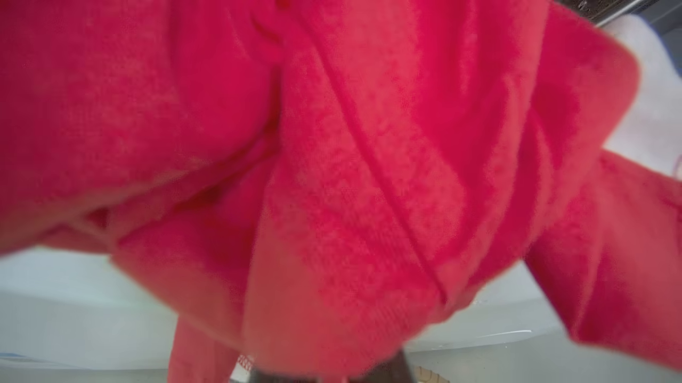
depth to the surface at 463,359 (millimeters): 321
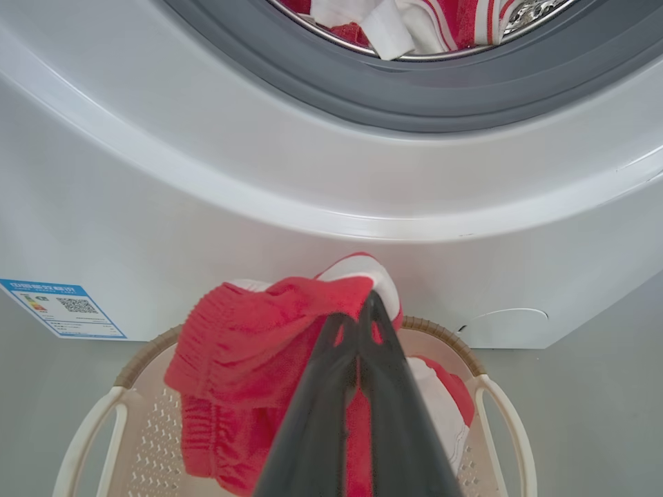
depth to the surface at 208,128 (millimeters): 185
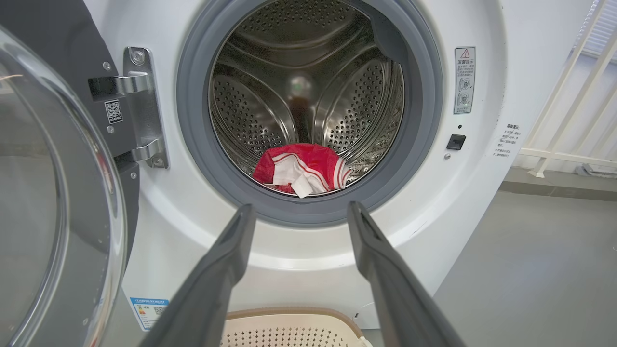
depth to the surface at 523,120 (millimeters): 281
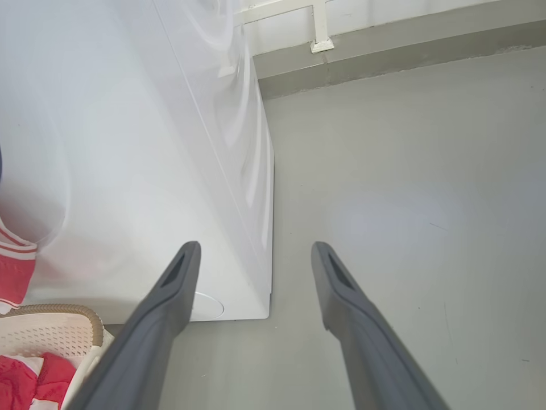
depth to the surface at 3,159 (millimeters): 200
